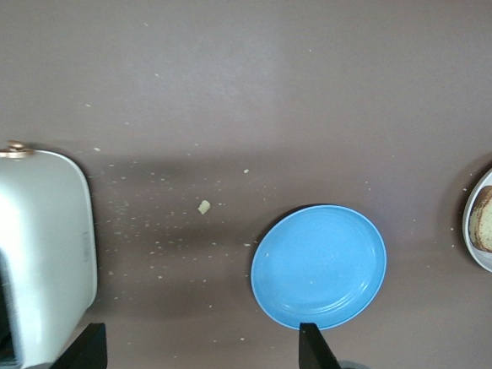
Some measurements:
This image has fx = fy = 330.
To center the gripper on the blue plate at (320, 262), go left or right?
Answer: right
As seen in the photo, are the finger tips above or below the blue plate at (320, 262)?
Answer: below
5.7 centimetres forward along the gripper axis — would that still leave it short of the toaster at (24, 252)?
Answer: yes
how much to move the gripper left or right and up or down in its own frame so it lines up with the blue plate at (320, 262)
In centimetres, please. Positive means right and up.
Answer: [15.0, -4.7]
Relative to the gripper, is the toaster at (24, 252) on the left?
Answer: yes
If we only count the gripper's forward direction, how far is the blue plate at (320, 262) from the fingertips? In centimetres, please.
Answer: 31.3
